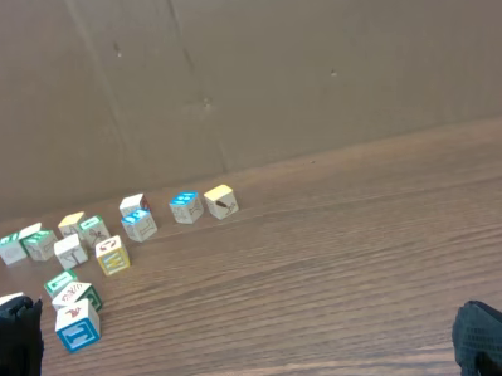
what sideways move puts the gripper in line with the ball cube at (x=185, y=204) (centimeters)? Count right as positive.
-9.8

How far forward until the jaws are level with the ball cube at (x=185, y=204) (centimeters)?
38.9

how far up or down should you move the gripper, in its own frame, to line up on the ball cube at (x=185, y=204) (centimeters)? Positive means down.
18.7

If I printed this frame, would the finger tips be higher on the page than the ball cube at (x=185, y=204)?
no

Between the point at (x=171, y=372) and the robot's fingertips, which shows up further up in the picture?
the robot's fingertips

